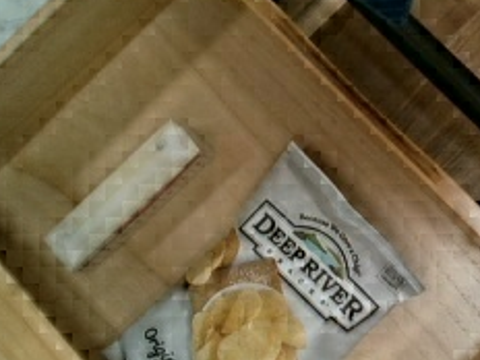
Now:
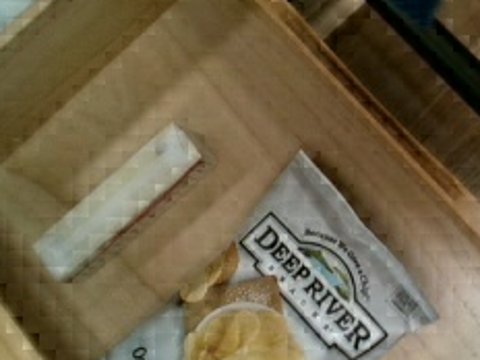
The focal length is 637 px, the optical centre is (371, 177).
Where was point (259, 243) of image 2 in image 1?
[257, 228]
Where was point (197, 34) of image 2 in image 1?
[190, 34]
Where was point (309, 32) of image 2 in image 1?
[298, 34]
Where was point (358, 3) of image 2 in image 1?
[340, 3]
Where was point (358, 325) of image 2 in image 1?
[352, 299]
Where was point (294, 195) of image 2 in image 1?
[288, 183]
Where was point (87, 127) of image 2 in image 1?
[90, 125]
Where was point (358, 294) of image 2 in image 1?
[351, 272]
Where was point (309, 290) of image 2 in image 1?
[305, 270]
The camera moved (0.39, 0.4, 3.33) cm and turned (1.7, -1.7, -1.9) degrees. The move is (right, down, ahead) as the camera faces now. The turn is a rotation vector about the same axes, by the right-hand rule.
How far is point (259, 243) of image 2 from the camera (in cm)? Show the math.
In image 1: (257, 228)
Lens distortion: small
Without the rotation = (257, 228) rotated by (-1.7, 1.7, 1.9) degrees = (274, 243)
Disparity in x = 274 − 259 = 15 px
Pixels from centre = 274 − 371 = -97 px
Depth = (focal length × move right − pixels from centre × move ahead) / disparity = (637 × 0.39 − (-97) × 3.33) / 15 = (248.43 − (-323.01)) / 15 = 571.44 / 15 = 38.1 cm
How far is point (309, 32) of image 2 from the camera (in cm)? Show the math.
In image 1: (298, 34)
Lens distortion: small
Without the rotation = (298, 34) rotated by (-1.7, 1.7, 1.9) degrees = (322, 52)
Disparity in y = 52 − 32 = 20 px
Pixels from centre = 52 − 177 = -125 px
Depth = (focal length × move down − pixels from centre × move ahead) / disparity = (637 × 0.4 − (-125) × 3.33) / 20 = (254.8 − (-416.25)) / 20 = 671.05 / 20 = 33.6 cm
